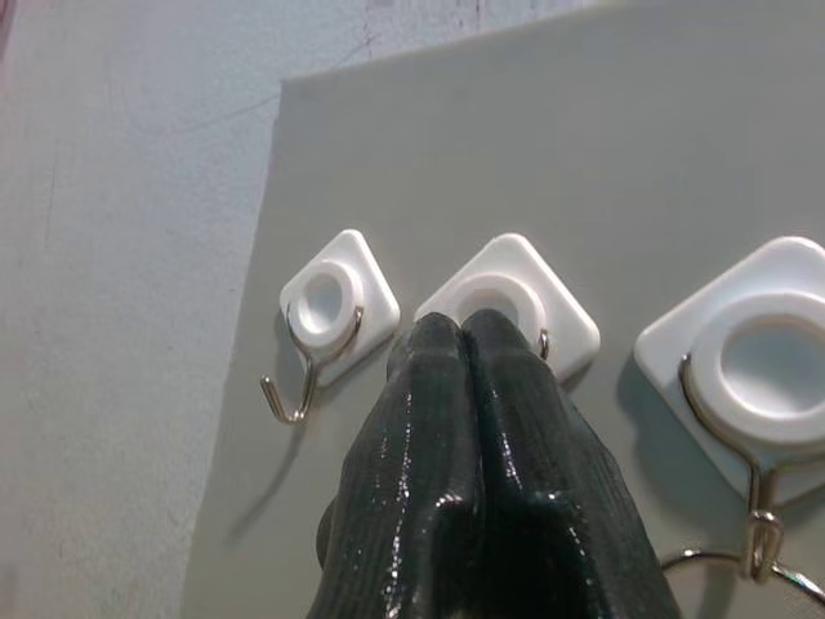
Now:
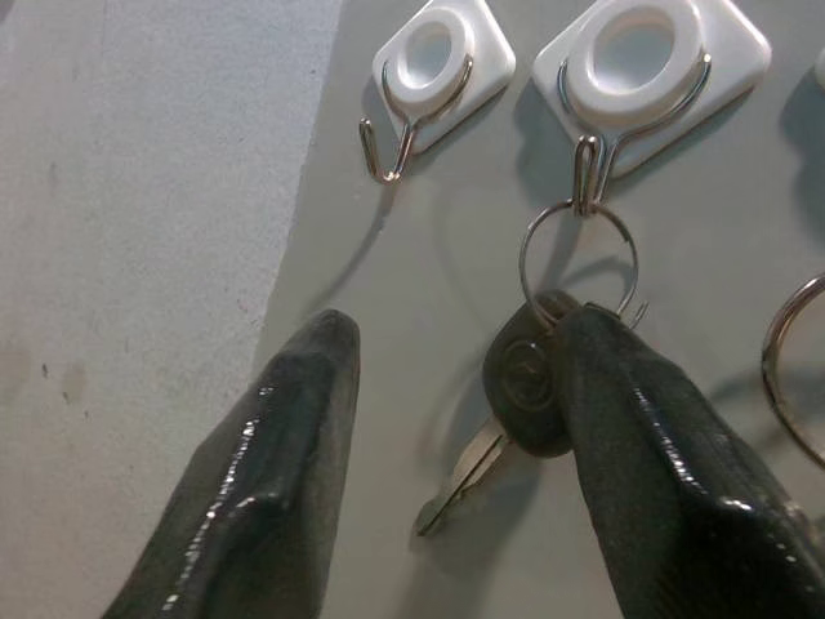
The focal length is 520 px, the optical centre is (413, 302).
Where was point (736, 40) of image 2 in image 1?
[569, 324]
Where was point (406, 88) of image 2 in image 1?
[307, 331]
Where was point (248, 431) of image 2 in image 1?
on the gripper
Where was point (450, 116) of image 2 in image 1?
[348, 357]
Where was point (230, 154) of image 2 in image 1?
[160, 361]
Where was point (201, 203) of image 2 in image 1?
[134, 407]
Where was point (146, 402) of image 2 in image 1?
[78, 618]
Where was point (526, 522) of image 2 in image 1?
out of view
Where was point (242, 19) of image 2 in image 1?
[170, 233]
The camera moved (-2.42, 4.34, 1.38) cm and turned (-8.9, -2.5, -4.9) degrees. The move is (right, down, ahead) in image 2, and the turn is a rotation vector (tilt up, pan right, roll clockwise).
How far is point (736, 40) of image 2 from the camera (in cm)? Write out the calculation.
Same point in image 1: (569, 324)
Lens distortion: small
With the camera's turn undone = (569, 324) rotated by (8.9, 2.5, 4.9) degrees = (596, 257)
Shift in y = 257 - 40 = 217 px
Pixels from centre = 257 - 302 = -45 px
Depth = (focal length * move down - pixels from centre * move ahead) / shift = (520 * 4.34 - (-45) * 1.38) / 217 = (2256.8 - (-62.1)) / 217 = 2318.9 / 217 = 10.7 cm
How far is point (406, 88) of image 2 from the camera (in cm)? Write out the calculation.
Same point in image 1: (307, 331)
Lens distortion: small
With the camera's turn undone = (307, 331) rotated by (8.9, 2.5, 4.9) degrees = (331, 242)
Shift in y = 242 - 88 = 154 px
Pixels from centre = 242 - 302 = -60 px
Depth = (focal length * move down - pixels from centre * move ahead) / shift = (520 * 4.34 - (-60) * 1.38) / 154 = (2256.8 - (-82.8)) / 154 = 2339.6 / 154 = 15.2 cm
